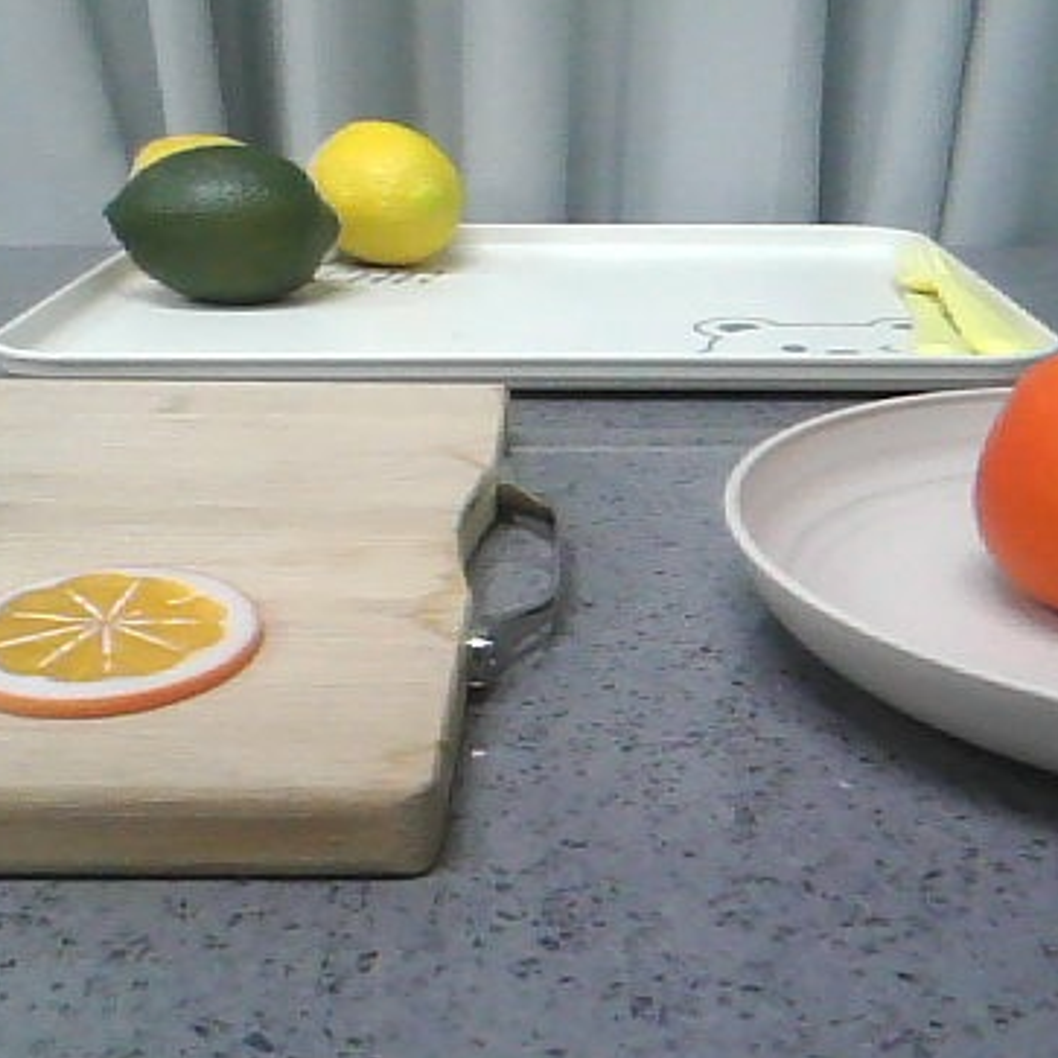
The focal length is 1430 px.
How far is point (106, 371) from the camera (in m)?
0.480
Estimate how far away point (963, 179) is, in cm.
75.2
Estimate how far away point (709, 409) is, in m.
0.486
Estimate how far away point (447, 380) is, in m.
0.484
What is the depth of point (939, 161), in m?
0.745
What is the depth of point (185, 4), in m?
0.717
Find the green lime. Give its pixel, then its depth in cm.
(217, 225), 57.2 cm
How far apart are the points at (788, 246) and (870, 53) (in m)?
0.126
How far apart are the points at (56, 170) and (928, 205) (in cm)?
45.1
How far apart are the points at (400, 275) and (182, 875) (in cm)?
48.0
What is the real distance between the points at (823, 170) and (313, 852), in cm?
65.0
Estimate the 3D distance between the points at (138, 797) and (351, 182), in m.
0.481
